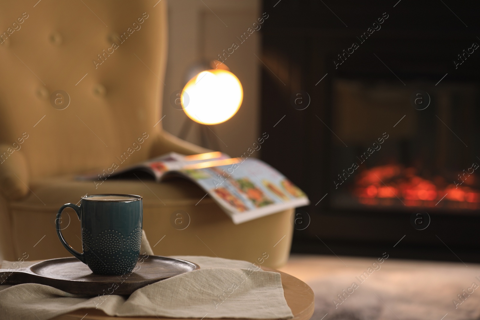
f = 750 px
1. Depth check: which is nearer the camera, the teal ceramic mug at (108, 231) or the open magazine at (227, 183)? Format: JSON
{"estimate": "teal ceramic mug"}
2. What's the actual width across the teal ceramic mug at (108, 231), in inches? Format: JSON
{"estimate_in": 3.9}
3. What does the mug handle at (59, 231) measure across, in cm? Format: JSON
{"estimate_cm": 3.3}
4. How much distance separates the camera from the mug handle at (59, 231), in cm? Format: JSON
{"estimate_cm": 94.1}
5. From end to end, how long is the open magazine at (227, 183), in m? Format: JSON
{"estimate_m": 0.434}
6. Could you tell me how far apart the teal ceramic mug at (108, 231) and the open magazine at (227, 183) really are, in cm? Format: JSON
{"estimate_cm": 49.9}
